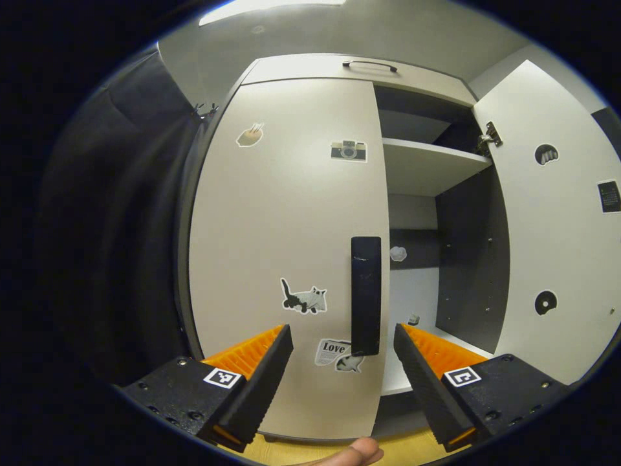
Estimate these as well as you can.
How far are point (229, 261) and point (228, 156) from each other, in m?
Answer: 0.155 meters
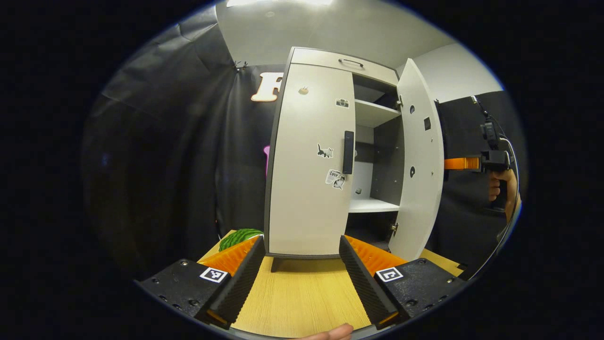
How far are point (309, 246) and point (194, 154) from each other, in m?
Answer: 0.667 meters
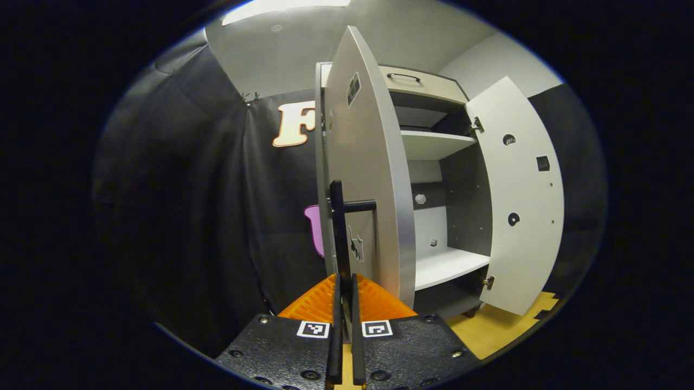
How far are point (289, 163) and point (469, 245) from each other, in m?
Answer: 0.848 meters
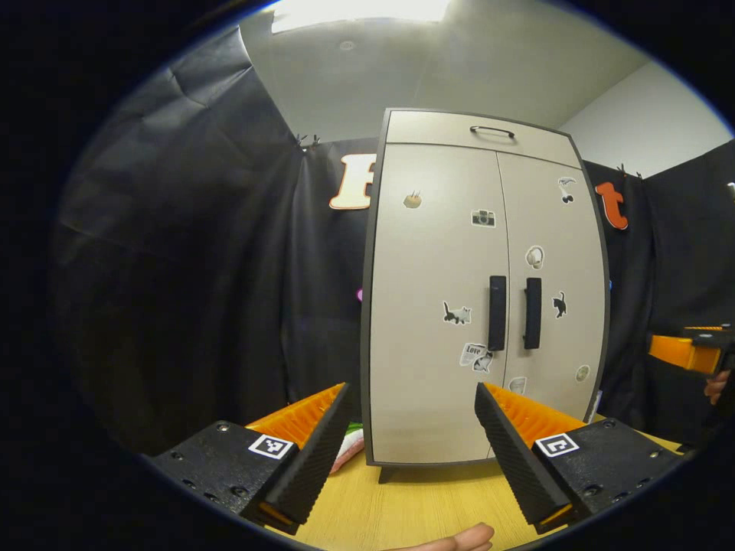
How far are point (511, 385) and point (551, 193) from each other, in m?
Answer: 0.469 meters
